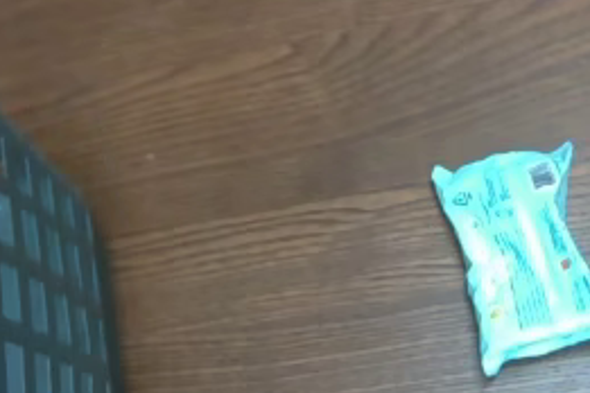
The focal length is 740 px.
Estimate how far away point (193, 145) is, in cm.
49.2
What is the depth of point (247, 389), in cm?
43.0
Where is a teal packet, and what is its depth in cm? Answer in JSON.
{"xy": [543, 306], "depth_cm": 39.2}
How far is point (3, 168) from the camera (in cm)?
34.2
